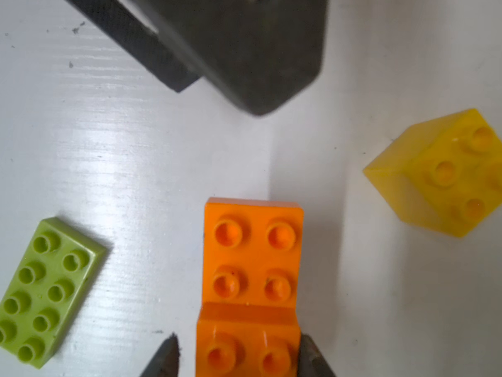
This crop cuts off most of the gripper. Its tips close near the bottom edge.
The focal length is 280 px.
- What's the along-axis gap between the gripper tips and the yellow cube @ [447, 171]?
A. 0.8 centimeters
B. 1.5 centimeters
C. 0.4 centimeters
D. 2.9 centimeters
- D. 2.9 centimeters
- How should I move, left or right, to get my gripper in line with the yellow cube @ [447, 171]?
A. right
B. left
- A. right
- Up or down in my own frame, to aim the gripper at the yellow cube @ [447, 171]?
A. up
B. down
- A. up
